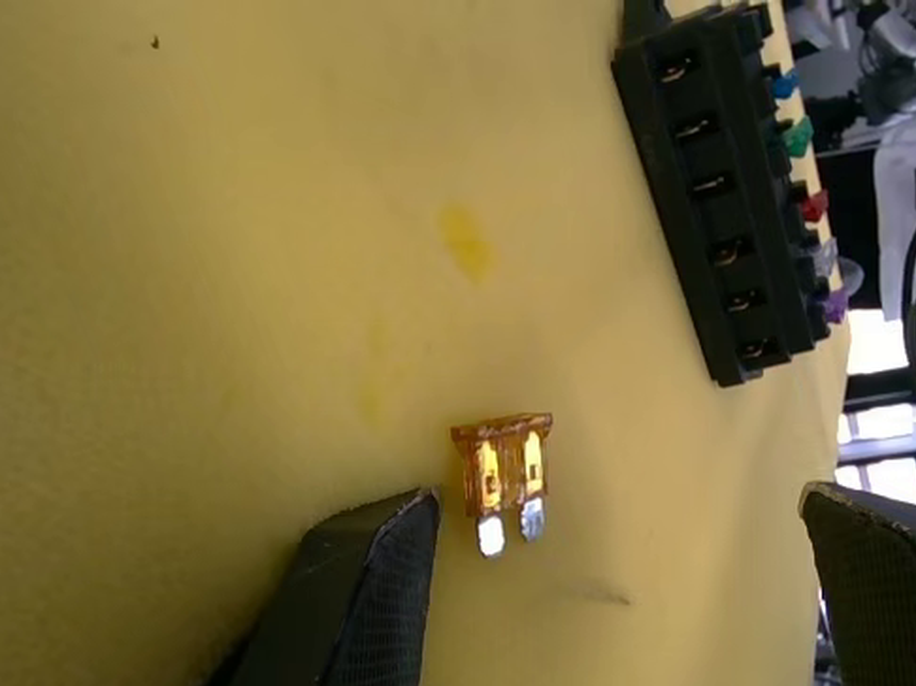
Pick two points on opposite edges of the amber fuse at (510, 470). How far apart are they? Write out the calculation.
True size ≈ 1.8 cm
Edge pixels: (500, 419), (524, 539)
Size in the image = √((524 - 500)² + (539 - 419)²) = 122 px
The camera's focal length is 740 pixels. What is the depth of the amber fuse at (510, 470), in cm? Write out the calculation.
Distance from the camera = focal length · true size / size in the image = 740 · 1.8 / 122 = 10.9 cm
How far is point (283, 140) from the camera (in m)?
0.081
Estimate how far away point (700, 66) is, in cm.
17.5
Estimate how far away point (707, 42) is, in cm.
17.2
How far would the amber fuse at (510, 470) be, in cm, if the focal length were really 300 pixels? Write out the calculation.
Distance from the camera = focal length · true size / size in the image = 300 · 1.8 / 122 = 4.4 cm
